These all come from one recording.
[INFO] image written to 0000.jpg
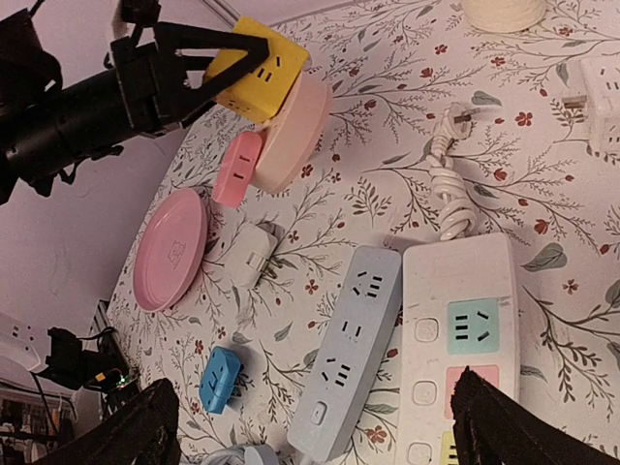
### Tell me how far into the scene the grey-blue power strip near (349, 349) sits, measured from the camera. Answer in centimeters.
around 23.2 cm

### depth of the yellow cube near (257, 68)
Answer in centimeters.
around 21.2 cm

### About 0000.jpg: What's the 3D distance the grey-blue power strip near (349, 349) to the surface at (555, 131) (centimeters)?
around 24.4 cm

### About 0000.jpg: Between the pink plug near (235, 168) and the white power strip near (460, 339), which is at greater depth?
the pink plug

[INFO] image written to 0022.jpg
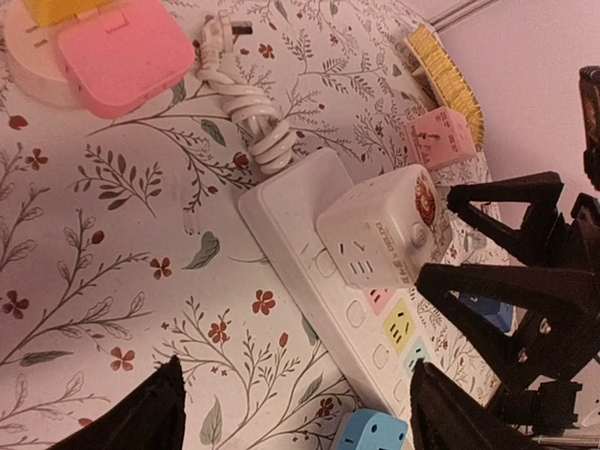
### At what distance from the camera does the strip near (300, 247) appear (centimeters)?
around 18.5 cm

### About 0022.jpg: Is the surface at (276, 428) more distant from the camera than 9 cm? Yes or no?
yes

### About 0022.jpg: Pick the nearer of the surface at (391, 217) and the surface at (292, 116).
the surface at (391, 217)

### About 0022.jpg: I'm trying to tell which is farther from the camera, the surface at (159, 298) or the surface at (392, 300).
the surface at (392, 300)

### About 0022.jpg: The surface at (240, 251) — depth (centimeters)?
around 19.5 cm

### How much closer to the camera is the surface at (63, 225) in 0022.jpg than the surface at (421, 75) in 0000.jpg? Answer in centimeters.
18.7 cm

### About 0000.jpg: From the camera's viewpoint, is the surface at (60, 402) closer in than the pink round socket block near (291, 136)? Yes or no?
no

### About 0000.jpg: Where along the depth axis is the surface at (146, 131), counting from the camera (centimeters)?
around 18.2 cm

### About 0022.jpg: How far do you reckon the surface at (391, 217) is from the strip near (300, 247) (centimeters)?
around 5.8 cm

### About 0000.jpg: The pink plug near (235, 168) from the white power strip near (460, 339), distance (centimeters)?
around 18.4 cm

